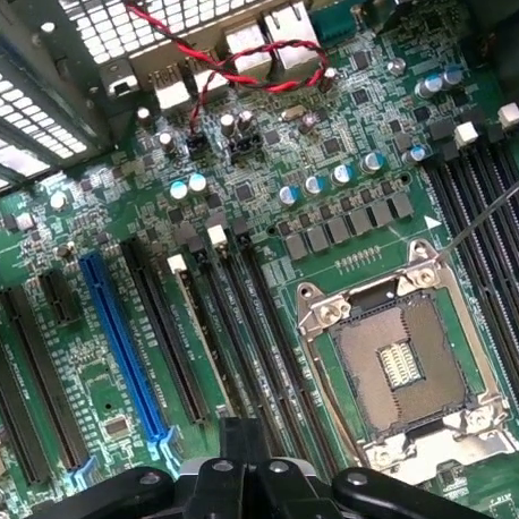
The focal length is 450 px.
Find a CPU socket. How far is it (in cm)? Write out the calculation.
Location: (400, 369)
Edge pixels: (323, 399), (481, 340)
Size in pixels = √((481 - 323)² + (399 - 340)²) = 169 px
Physical size ≈ 7.9 cm
Distance from the camera = focal length · physical size / size in pixels = 450 · 7.9 / 169 = 21.0 cm
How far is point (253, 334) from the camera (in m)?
0.205
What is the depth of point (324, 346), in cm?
20.8
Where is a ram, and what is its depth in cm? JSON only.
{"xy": [200, 328], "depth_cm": 20.7}
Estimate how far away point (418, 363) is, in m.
0.206
